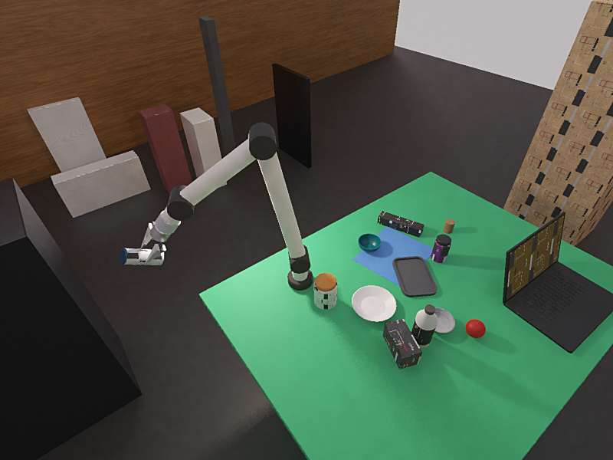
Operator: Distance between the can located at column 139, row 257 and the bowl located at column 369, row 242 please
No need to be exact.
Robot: About 90 centimeters.
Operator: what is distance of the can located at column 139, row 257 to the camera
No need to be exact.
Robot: About 119 centimeters from the camera.
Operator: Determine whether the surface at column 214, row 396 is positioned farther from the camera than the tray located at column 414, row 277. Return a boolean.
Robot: True
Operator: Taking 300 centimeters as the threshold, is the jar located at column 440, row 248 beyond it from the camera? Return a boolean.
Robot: False
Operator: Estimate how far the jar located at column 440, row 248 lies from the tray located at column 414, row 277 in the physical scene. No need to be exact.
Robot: About 15 centimeters apart.
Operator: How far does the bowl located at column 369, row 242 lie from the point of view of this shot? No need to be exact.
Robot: Around 156 centimeters.
